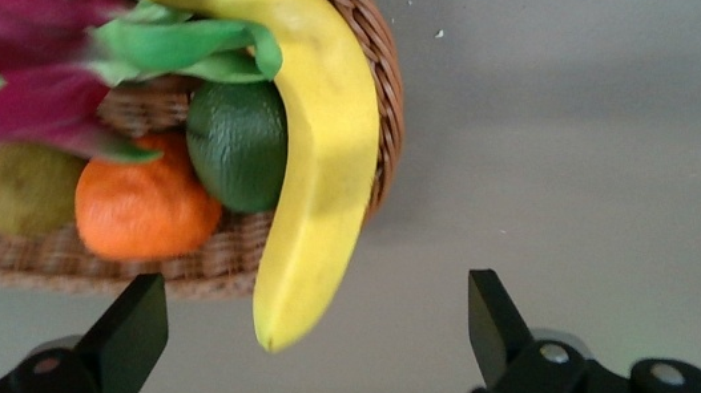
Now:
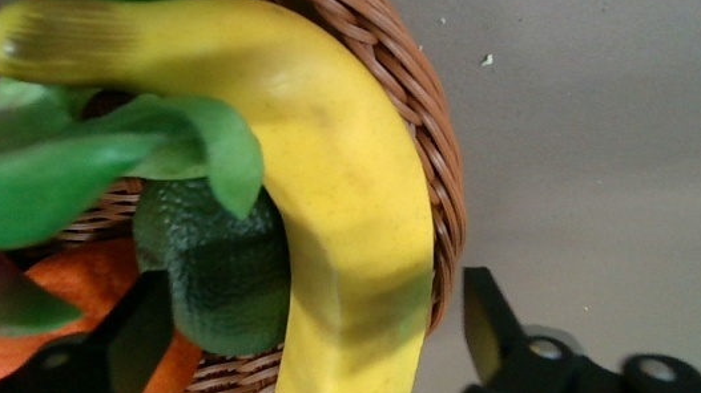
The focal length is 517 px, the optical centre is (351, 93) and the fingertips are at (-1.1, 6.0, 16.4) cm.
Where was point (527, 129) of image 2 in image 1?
[465, 88]
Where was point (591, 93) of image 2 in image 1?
[511, 65]
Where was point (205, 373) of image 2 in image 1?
[219, 237]
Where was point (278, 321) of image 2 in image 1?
[275, 187]
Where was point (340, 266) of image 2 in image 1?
[319, 138]
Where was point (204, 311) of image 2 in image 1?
[230, 172]
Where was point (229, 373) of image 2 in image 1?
[235, 239]
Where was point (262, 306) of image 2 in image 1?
[265, 177]
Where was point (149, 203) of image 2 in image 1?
[201, 99]
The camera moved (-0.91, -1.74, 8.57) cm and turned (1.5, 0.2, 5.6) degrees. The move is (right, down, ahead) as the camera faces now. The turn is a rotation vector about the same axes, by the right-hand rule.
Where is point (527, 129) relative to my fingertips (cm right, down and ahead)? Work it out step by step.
In image 1: (465, 88)
Lens distortion: small
Without the rotation = (465, 88) rotated by (-1.5, -0.2, -5.6) degrees = (463, 91)
Disparity in x = 463 - 527 = -64 px
Pixels from centre = 463 - 351 = 112 px
Depth = (focal length * move right - pixels from centre * move ahead) / disparity = (517 * (-0.91) - 112 * 8.57) / (-64) = (-470.47 - 959.84) / (-64) = -1430.31 / (-64) = 22.3 cm
Right of the camera = (x - centre x) * depth / focal length = (527 - 351) * 22.3 / 517 = 7.6 cm
Down from the camera = (y - centre y) * depth / focal length = (129 - 93) * 22.3 / 517 = 1.6 cm
From the fingertips = (right, down, depth) - fingertips = (7.6, 1.6, 22.3) - (-1.1, 6.0, 16.4) = (8.7, -4.4, 5.9) cm
Would closing now pinch that exact spot? no
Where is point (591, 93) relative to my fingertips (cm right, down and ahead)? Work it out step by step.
In image 1: (511, 65)
Lens distortion: small
Without the rotation = (511, 65) rotated by (-1.5, -0.2, -5.6) degrees = (506, 63)
Disparity in x = 506 - 591 = -85 px
Pixels from centre = 506 - 351 = 155 px
Depth = (focal length * move right - pixels from centre * move ahead) / disparity = (517 * (-0.91) - 155 * 8.57) / (-85) = (-470.47 - 1328.35) / (-85) = -1798.82 / (-85) = 21.2 cm
Right of the camera = (x - centre x) * depth / focal length = (591 - 351) * 21.2 / 517 = 9.8 cm
Down from the camera = (y - centre y) * depth / focal length = (93 - 93) * 21.2 / 517 = 0.0 cm
From the fingertips = (right, down, depth) - fingertips = (9.8, 0.0, 21.2) - (-1.1, 6.0, 16.4) = (10.9, -6.0, 4.8) cm
Would closing now pinch that exact spot? no
